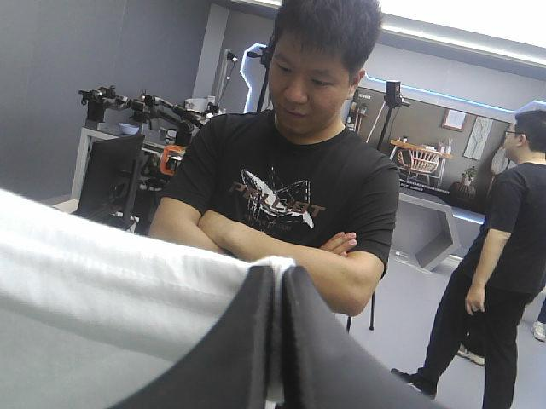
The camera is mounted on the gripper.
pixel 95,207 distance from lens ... 1.96m.
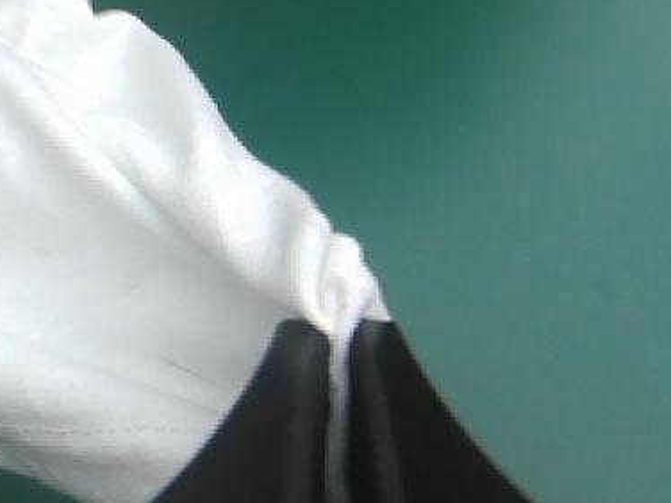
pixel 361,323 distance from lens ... 0.12m.
